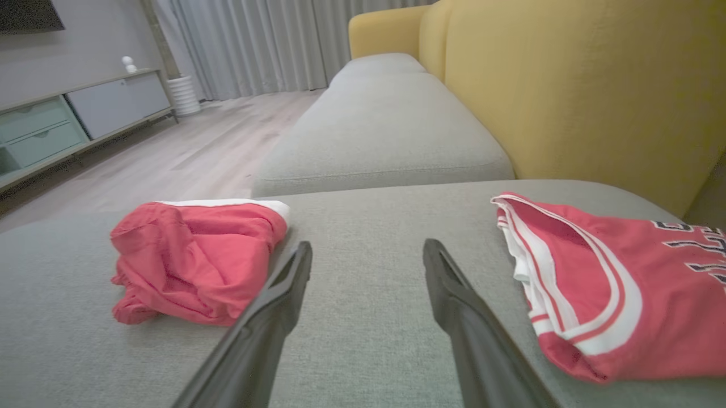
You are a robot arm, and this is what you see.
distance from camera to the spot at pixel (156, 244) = 22.6 centimeters
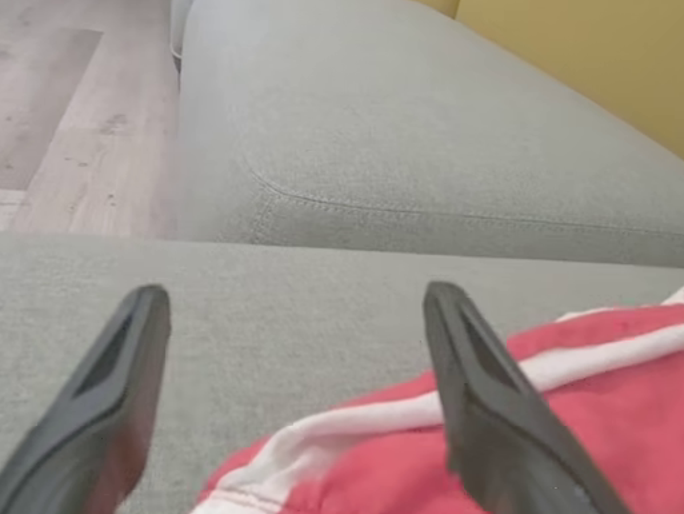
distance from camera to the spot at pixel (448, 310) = 10.0 centimeters
